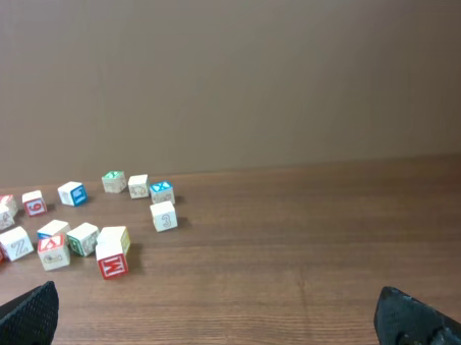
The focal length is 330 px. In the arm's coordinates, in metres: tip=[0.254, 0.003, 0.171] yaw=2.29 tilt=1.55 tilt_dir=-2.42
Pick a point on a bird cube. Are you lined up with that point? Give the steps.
Bird cube: pixel (14, 241)
Where the gripper would land, going straight down: below the picture
Error right in the picture ≈ -0.282 m
Error up in the picture ≈ 0.279 m
Picture right, in the arm's axes = (cos(yaw), sin(yaw)) = (cos(2.29), sin(2.29)) = (-0.659, 0.752)
Picture up, in the arm's axes = (-sin(yaw), cos(yaw)) = (-0.752, -0.659)
Move = error right × picture right + error up × picture up = -0.282 × (-0.659, 0.752) + 0.279 × (-0.752, -0.659) = (-0.024, -0.396) m
Target = tip + move = (0.254, 0.003) + (-0.024, -0.396) = (0.230, -0.393) m
Length of the move = √((-0.024)² + (-0.396)²) = 0.397 m
Lined up (within 0.02 m)? 0.397 ≥ 0.02, so no
